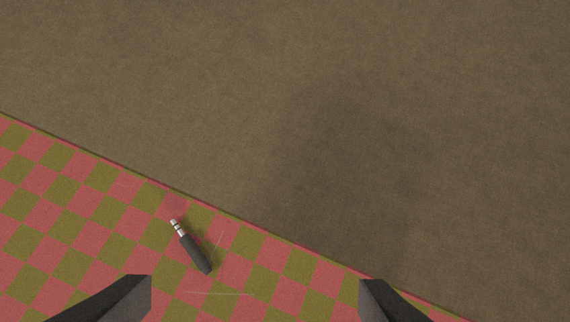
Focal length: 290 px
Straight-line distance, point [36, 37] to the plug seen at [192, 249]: 1.672 m.
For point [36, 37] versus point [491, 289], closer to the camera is point [491, 289].
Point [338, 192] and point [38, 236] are 0.993 m apart.
